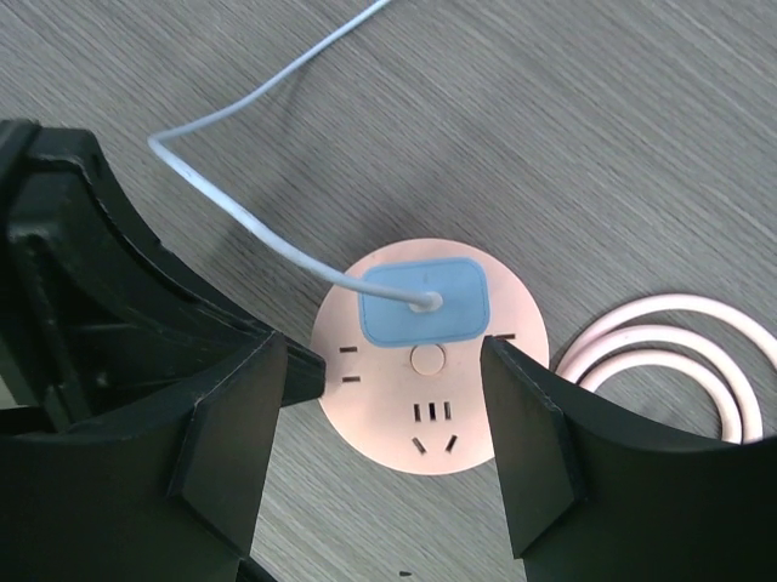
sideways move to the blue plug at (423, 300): Right by 13mm
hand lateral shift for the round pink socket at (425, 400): Right by 17mm
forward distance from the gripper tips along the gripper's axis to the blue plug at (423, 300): 11mm
